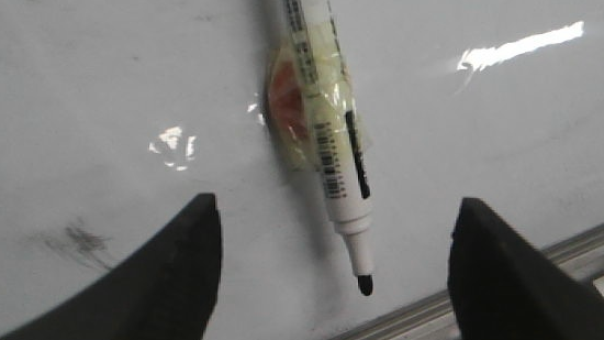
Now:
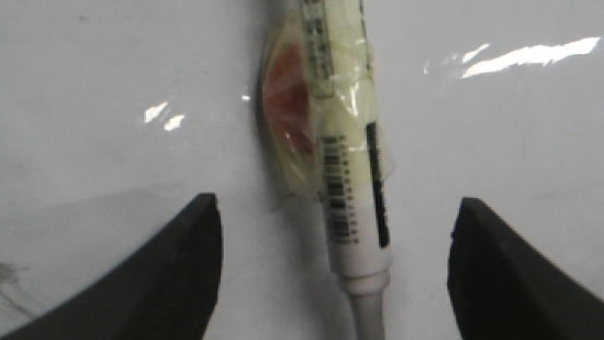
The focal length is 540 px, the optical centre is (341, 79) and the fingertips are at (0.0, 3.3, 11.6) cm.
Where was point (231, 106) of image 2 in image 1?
[246, 110]
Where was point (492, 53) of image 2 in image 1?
[443, 53]
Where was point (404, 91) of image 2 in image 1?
[378, 89]
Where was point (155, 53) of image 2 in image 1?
[188, 78]
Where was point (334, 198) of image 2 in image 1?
[326, 167]
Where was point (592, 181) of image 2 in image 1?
[535, 143]
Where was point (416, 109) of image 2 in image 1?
[388, 101]
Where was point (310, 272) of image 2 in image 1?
[315, 225]
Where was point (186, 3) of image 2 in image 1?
[207, 40]
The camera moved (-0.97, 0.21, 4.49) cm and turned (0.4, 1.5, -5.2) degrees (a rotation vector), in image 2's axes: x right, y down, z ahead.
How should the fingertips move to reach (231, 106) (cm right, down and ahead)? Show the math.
Match in image 1: (246, 110)
Lens distortion: small
Without the rotation = (246, 110) rotated by (-0.4, -1.5, 5.2) degrees = (229, 105)
Parallax in x = 229 - 231 = -2 px, too small to triangulate
Estimated depth: about 12.7 cm
Right of the camera = (x - centre x) * depth / focal length = (231 - 341) * 12.7 / 540 = -2.6 cm
Down from the camera = (y - centre y) * depth / focal length = (106 - 79) * 12.7 / 540 = 0.6 cm
Offset = (right, down, depth) - fingertips = (-2.6, 0.6, 12.7) - (0.0, 3.3, 11.6) = (-2.6, -2.7, 1.1) cm
Is that point where the fingertips would close? no
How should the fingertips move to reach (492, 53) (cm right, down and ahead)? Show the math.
Match in image 1: (443, 53)
Lens distortion: small
Without the rotation = (443, 53) rotated by (-0.4, -1.5, 5.2) degrees = (430, 66)
Parallax in x = 430 - 492 = -62 px
Pixels from centre = 430 - 341 = 89 px
Depth = (focal length * move right - pixels from centre * move ahead) / parallax = (540 * (-0.97) - 89 * 4.49) / (-62) = (-523.8 - 399.61) / (-62) = -923.41 / (-62) = 14.9 cm
Right of the camera = (x - centre x) * depth / focal length = (492 - 341) * 14.9 / 540 = 4.2 cm
Down from the camera = (y - centre y) * depth / focal length = (53 - 79) * 14.9 / 540 = -0.7 cm
Offset = (right, down, depth) - fingertips = (4.2, -0.7, 14.9) - (0.0, 3.3, 11.6) = (4.2, -4.0, 3.3) cm
Is that point where the fingertips would close? no
